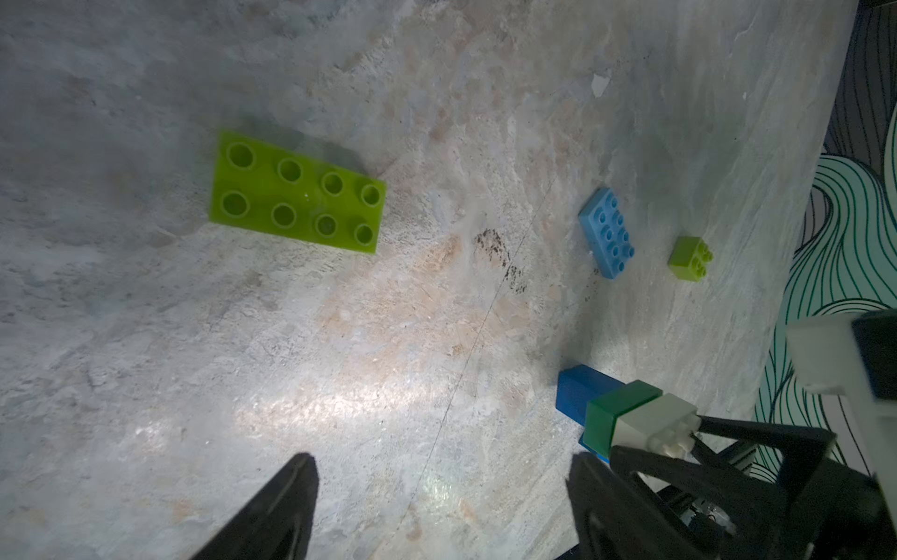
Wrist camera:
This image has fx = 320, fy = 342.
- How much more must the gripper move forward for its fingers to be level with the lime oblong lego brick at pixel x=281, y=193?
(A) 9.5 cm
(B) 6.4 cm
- B
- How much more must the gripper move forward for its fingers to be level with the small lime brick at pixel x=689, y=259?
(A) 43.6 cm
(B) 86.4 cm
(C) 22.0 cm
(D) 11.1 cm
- C
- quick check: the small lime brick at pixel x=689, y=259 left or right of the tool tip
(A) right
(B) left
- A
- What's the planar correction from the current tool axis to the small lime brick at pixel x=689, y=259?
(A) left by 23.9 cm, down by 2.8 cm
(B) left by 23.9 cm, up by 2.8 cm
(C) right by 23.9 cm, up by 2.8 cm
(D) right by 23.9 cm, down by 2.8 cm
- D
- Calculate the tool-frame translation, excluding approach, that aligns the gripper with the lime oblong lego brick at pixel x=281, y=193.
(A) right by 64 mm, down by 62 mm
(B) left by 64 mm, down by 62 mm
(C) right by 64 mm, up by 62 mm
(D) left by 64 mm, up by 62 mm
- D
